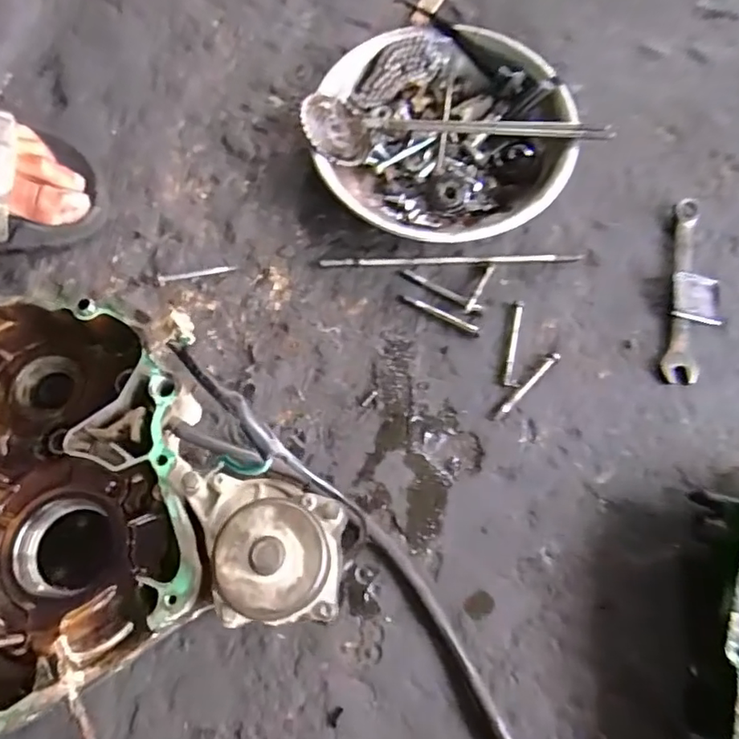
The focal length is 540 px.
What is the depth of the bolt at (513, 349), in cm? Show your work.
Opposite edges: (516, 302), (508, 387)
Physical size across the line of sight: about 6.3 cm
Size in the image = sqrt((516 - 508)^2 + (387 - 302)^2) = 85 px
Depth = focal length * physical size / size in the image = 540 * 6.3 / 85 = 40.0 cm
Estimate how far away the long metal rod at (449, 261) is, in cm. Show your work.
Opposite edges: (318, 263), (582, 258)
Physical size across the line of sight: about 20.9 cm
Size in the image = sqrt((582 - 318)^2 + (263 - 258)^2) = 264 px
Depth = focal length * physical size / size in the image = 540 * 20.9 / 264 = 42.8 cm
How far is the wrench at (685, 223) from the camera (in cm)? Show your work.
Opposite edges: (678, 201), (681, 383)
Physical size across the line of sight: about 14.2 cm
Size in the image = sqrt((681 - 678)^2 + (383 - 201)^2) = 182 px
Depth = focal length * physical size / size in the image = 540 * 14.2 / 182 = 42.1 cm
